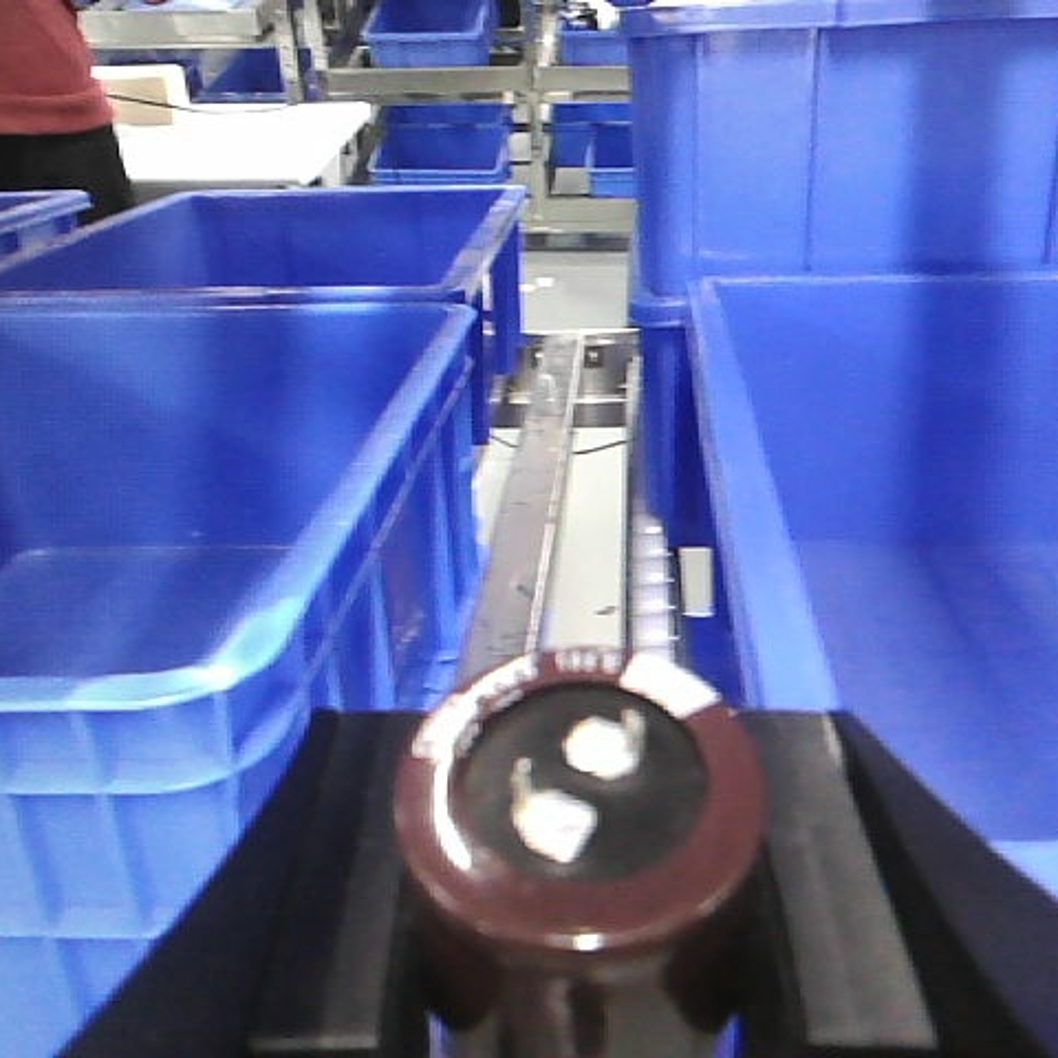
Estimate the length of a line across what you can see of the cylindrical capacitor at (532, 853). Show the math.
Real span ≈ 2.7 cm
Edge pixels: (402, 853), (757, 853)
Apparent span = 757 - 402 = 355 px
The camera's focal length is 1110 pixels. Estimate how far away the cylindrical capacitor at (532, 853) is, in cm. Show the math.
Distance from the camera = focal length × real span / apparent span = 1110 × 2.7 / 355 = 8.4 cm
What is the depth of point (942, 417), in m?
0.644
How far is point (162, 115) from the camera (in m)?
1.769
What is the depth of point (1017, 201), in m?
0.628
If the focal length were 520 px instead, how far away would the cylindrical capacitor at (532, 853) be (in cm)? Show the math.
Distance from the camera = focal length × real span / apparent span = 520 × 2.7 / 355 = 4.0 cm
